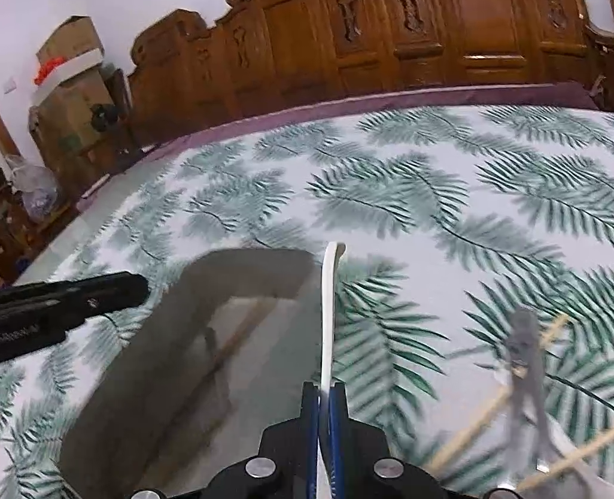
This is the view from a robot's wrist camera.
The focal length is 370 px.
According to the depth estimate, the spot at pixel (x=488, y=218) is 1.0 feet from the camera.
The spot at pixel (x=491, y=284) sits 0.8 feet from the camera.
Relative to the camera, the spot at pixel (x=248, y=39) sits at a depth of 4.4 feet.
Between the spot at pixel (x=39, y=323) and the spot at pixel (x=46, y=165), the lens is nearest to the spot at pixel (x=39, y=323).
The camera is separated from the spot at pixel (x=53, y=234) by 5.1 feet.
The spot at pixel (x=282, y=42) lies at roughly 4.2 feet from the camera.
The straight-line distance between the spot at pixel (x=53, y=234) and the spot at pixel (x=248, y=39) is 4.3 feet.
